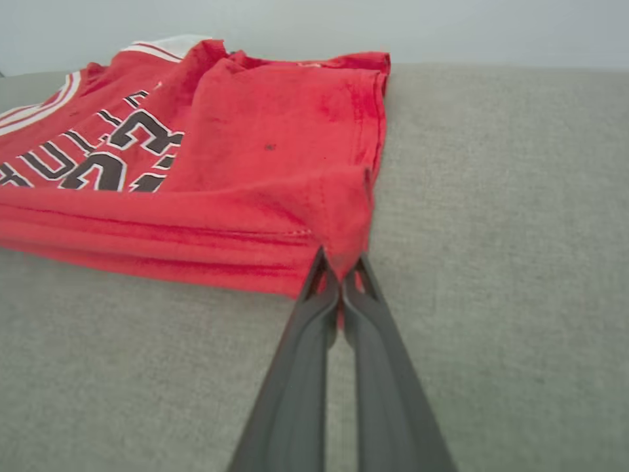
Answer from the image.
Query: distance from camera to pixel (455, 65)?
Result: approximately 274 mm
Query: Report the depth value at pixel (597, 274).
Result: approximately 143 mm
Query: Quick one: pixel (105, 442) nearer the lens than pixel (61, 325)?
Result: yes
Query: Give me the depth of pixel (175, 255).
Result: approximately 171 mm
Query: does pixel (546, 222) sit closer to the lens than pixel (22, 211) does
Result: yes
Query: Find the distance between pixel (597, 274) and pixel (22, 211).
Result: approximately 317 mm
